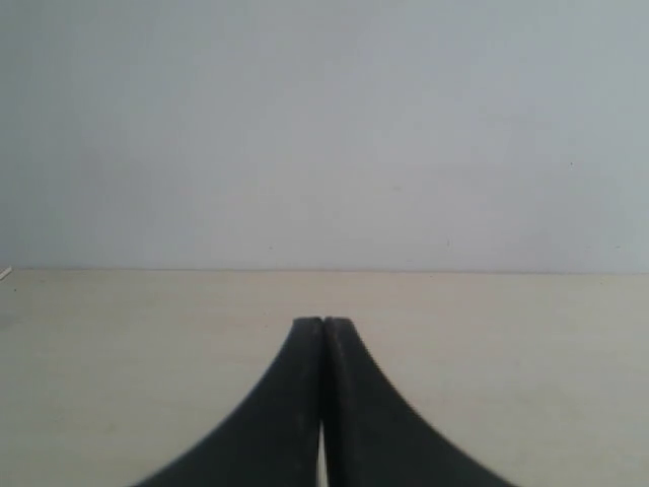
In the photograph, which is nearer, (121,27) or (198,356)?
(198,356)

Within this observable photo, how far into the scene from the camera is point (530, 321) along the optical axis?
59.6 centimetres

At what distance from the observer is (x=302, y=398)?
0.265ft

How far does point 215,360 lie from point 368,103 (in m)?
0.356

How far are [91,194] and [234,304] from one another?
0.247 m

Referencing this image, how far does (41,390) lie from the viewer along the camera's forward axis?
0.460 metres

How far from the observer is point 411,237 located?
702 mm

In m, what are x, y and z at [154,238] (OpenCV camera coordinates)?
(-0.233, 0.025, 0.696)

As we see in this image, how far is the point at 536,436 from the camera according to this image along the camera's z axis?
41.8cm

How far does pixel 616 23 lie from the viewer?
60.8 centimetres

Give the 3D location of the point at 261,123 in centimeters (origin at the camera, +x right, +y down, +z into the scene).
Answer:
(-7.8, -12.4, 63.6)

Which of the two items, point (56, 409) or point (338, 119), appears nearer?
point (56, 409)

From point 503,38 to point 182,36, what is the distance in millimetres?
385

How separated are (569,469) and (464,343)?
0.571 ft

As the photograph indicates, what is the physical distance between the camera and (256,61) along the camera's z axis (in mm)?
607

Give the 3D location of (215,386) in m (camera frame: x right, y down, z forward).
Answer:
(-0.100, 0.155, 0.470)

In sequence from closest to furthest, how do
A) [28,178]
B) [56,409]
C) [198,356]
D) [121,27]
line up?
[56,409], [198,356], [121,27], [28,178]

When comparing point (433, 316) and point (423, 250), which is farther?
point (423, 250)

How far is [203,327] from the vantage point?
1.862 ft

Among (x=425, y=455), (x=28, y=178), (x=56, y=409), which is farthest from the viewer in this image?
(x=28, y=178)

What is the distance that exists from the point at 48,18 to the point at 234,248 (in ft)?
1.160

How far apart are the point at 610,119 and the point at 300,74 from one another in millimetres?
403

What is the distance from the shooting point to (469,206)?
2.253ft
